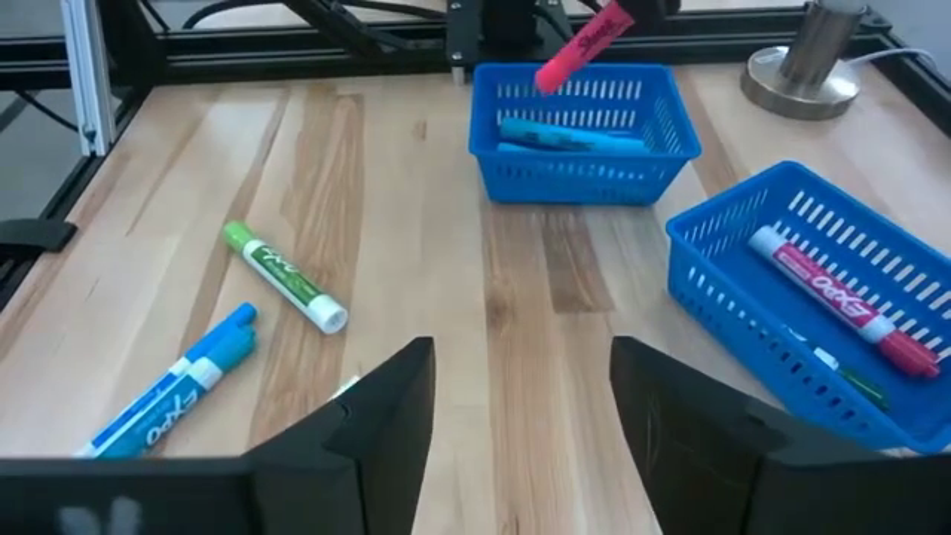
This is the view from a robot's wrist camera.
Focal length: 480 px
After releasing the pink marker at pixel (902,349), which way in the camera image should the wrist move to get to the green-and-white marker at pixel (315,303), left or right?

left

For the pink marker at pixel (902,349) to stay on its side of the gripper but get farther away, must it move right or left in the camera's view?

right

